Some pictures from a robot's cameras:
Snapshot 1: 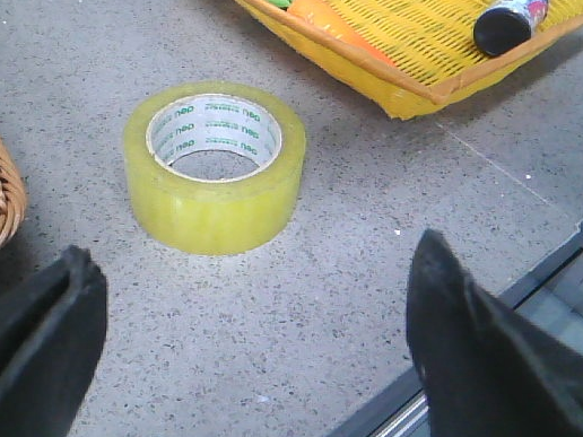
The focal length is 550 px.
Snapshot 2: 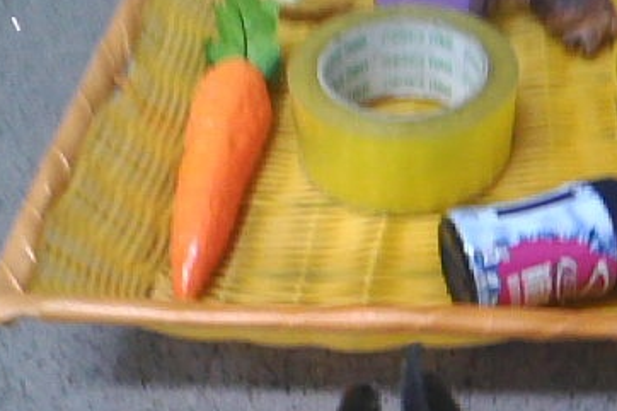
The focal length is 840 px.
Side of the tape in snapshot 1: left.
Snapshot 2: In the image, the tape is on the right.
